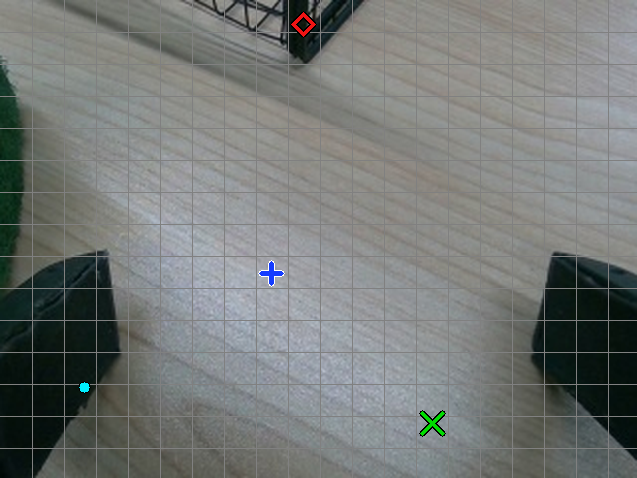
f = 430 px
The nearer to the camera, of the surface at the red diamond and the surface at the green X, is the surface at the green X.
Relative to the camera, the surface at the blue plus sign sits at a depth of 10.4 cm.
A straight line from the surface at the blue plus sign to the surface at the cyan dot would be 4.7 cm long.
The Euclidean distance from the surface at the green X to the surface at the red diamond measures 10.7 cm.
